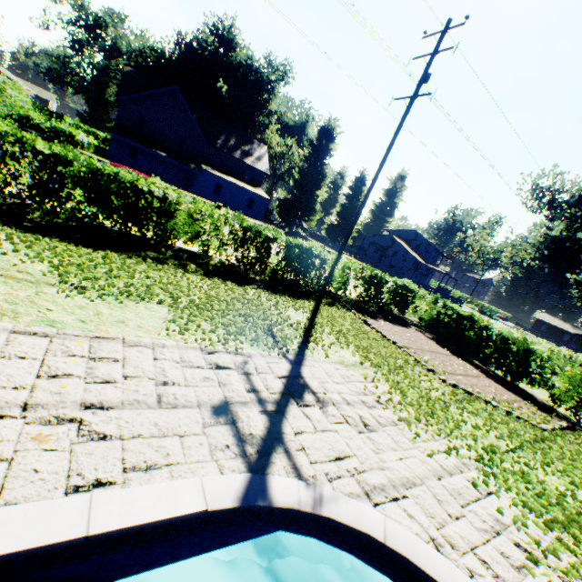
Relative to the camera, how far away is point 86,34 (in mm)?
61312

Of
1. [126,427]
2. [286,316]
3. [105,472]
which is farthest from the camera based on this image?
[286,316]

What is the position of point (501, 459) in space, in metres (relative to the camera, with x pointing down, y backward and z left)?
(3.16, -5.45, -3.94)

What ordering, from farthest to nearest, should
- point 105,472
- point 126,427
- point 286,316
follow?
point 286,316
point 126,427
point 105,472

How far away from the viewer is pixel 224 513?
262cm

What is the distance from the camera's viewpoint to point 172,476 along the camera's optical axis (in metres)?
2.60

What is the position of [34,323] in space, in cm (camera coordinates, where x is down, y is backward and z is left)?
(41, -369, 325)

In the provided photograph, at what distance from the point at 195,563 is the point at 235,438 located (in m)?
1.09

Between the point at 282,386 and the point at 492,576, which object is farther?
the point at 282,386

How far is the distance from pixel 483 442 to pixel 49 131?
26898mm

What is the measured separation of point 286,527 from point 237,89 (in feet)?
206

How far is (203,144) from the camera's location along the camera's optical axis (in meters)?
40.1

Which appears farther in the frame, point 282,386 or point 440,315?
point 440,315

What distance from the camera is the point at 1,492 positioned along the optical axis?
2010mm

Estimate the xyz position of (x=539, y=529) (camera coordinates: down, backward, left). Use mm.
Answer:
(3297, -4020, -3435)

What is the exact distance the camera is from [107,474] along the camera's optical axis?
94.4 inches

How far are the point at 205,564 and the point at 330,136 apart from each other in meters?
41.0

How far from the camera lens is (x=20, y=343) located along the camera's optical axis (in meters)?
3.29

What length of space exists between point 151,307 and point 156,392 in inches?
89.5

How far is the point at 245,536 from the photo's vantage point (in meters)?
2.85

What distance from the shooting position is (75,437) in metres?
2.56

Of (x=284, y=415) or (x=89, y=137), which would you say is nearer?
(x=284, y=415)

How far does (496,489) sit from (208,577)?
424 centimetres
